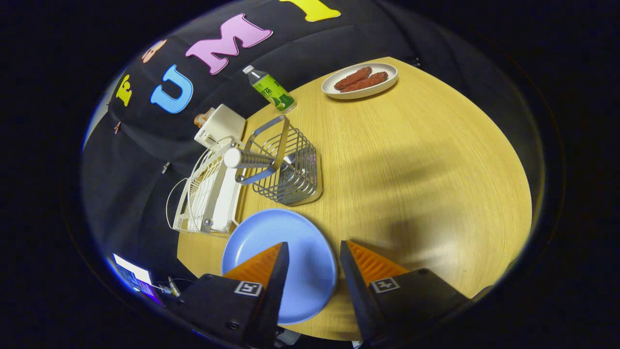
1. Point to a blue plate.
(306, 265)
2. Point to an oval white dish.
(361, 80)
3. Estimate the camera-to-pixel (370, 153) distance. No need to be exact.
8 inches
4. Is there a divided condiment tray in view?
no
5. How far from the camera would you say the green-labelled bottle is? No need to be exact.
13 inches
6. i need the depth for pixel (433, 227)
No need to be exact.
5 inches
